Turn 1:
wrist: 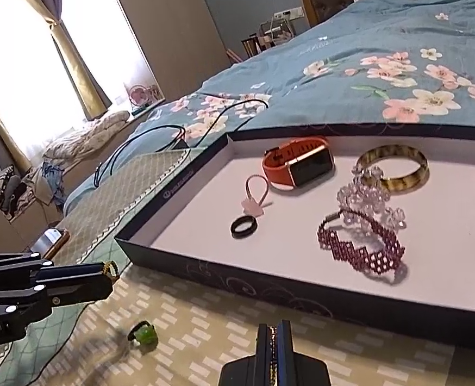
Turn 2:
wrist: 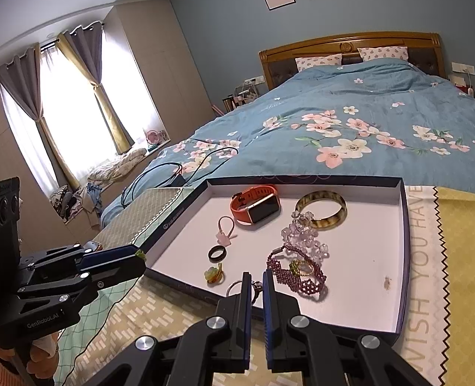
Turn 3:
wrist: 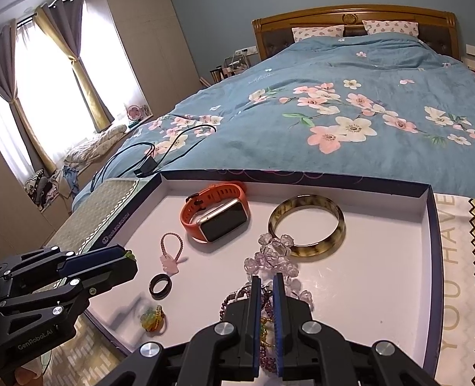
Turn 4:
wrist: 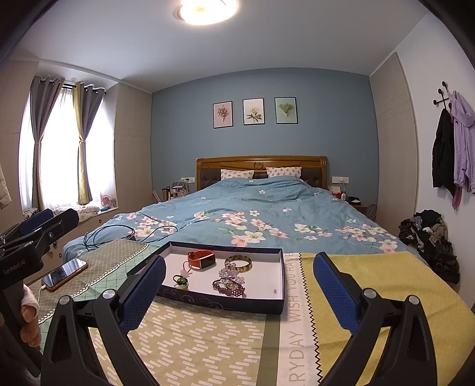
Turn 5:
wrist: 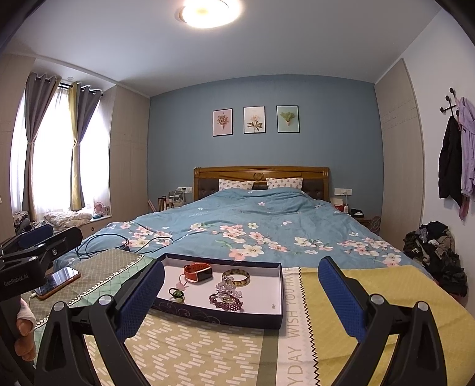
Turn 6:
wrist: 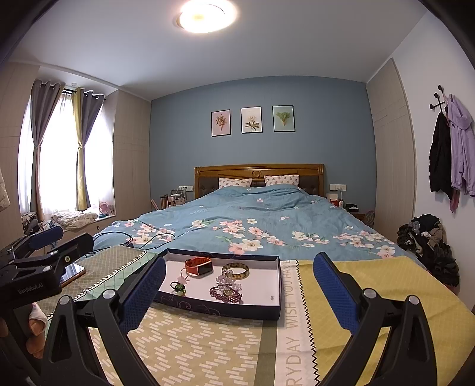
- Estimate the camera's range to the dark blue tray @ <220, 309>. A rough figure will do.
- Roughly 26cm
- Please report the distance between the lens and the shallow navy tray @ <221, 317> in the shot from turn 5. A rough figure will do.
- Roughly 25cm
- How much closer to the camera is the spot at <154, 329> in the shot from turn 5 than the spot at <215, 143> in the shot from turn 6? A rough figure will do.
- 235cm
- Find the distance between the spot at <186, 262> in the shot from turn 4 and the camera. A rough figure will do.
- Roughly 42cm
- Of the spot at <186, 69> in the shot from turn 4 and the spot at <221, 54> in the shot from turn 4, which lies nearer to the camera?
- The spot at <221, 54> in the shot from turn 4
